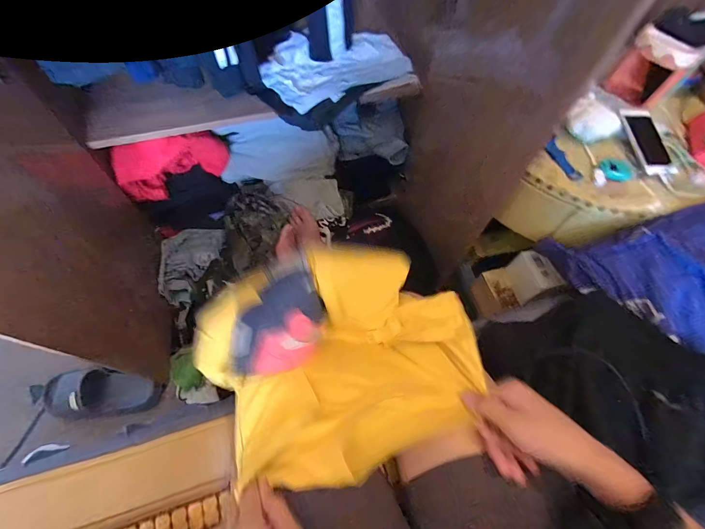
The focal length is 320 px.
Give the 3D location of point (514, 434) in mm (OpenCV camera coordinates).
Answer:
(164, 173, 325)

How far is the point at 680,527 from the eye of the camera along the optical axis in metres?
0.27

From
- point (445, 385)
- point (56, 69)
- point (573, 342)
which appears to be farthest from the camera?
point (56, 69)

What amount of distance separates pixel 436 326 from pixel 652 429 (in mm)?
283

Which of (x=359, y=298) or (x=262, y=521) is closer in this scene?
(x=262, y=521)

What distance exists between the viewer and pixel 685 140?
627mm

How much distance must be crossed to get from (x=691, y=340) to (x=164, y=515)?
2.503 ft

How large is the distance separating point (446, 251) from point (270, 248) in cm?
50.4

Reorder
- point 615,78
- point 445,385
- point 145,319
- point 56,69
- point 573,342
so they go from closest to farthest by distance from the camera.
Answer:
point 445,385
point 573,342
point 56,69
point 615,78
point 145,319

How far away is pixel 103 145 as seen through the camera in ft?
2.41

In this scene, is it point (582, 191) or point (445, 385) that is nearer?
point (445, 385)

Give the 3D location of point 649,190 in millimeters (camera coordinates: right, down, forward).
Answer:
(530, -132, 572)

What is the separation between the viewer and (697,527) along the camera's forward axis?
10.64 inches

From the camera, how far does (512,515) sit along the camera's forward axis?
342mm

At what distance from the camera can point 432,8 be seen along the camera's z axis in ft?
2.84

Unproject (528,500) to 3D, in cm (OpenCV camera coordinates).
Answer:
(18.8, 25.3, 34.4)

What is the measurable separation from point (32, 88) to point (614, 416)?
1.04 meters

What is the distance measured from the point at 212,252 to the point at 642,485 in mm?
1040

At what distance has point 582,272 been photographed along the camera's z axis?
576 millimetres

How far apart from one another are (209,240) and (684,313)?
111.8 cm

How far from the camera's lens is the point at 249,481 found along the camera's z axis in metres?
0.34

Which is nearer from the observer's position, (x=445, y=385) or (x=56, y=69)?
(x=445, y=385)

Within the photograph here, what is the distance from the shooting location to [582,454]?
0.30m
